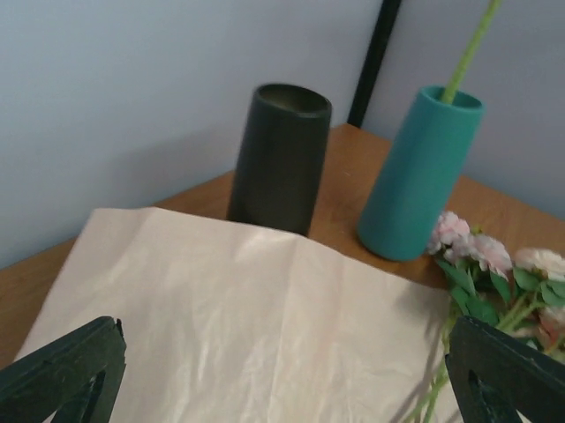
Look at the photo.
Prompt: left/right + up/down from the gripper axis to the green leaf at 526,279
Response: 289 millimetres right, then 171 millimetres down

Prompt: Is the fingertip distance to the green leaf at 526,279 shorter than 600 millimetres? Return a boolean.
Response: True

